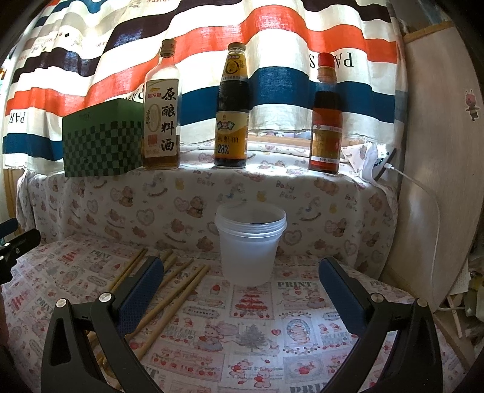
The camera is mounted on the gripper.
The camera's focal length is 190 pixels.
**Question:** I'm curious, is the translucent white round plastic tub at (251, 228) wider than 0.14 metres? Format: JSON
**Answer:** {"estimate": false}

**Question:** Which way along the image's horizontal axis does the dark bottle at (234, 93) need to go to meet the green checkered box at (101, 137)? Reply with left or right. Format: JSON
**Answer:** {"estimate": "left"}

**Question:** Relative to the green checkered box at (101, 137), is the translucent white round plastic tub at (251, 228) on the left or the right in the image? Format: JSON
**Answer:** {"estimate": "right"}

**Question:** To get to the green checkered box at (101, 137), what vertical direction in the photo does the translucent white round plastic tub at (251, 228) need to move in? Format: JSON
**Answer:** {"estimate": "up"}

